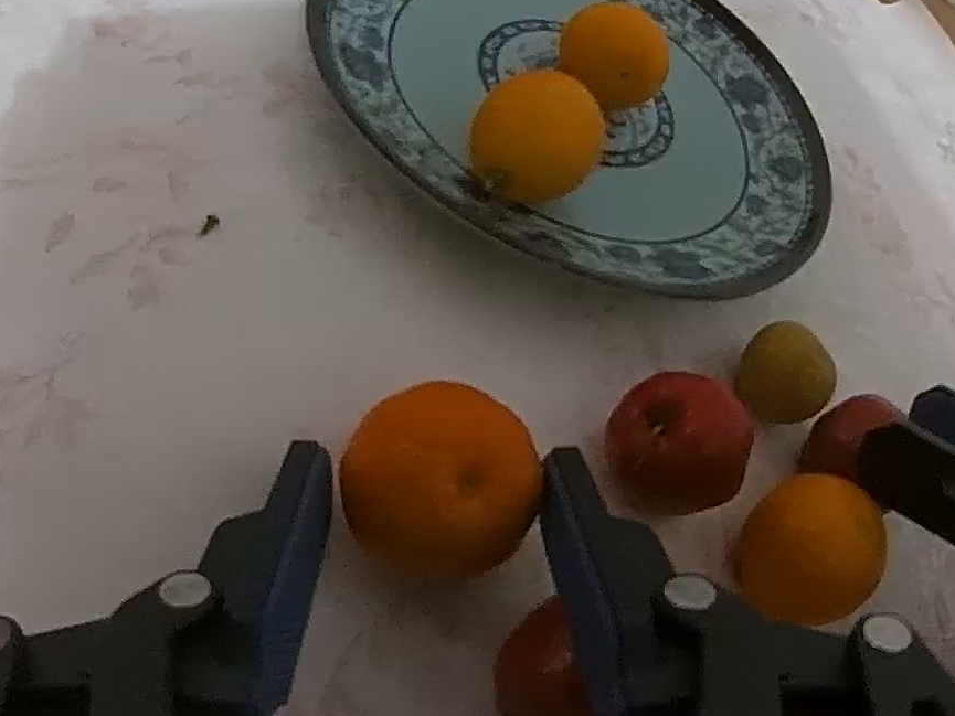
With the camera turned upside down around its lens axis, which side of the yellow-green round fruit near 785,380 would the orange near 442,473 be on, left or right? right
Swinging the camera right or left: which one points it more at the yellow-green round fruit near 785,380? right
Hooking the blue-patterned plate near 711,190 and towing it rightward across the picture would take it which way, toward the centre or away from the centre? away from the centre
